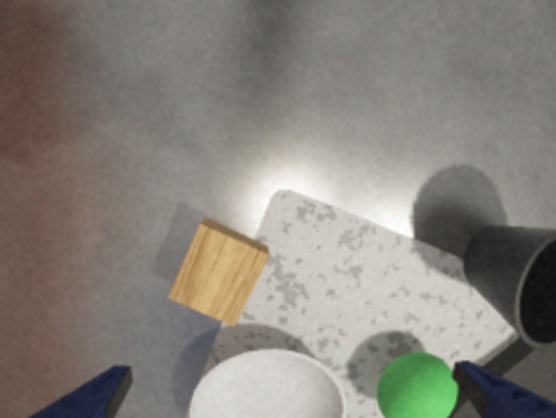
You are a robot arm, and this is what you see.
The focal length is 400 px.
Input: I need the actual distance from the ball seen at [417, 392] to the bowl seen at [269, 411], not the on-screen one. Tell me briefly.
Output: They're about 10.8 centimetres apart.
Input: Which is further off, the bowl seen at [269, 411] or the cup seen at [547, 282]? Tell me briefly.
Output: I'd go with the bowl.
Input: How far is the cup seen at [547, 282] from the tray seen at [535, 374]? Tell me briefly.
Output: 11.6 centimetres
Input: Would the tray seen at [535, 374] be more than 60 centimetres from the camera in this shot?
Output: no
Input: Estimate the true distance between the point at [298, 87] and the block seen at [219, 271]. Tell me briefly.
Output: 12.3 centimetres
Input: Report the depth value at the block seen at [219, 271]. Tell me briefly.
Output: Maybe 22.8 centimetres.
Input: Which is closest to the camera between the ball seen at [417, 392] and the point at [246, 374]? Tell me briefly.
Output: Going with the ball seen at [417, 392].
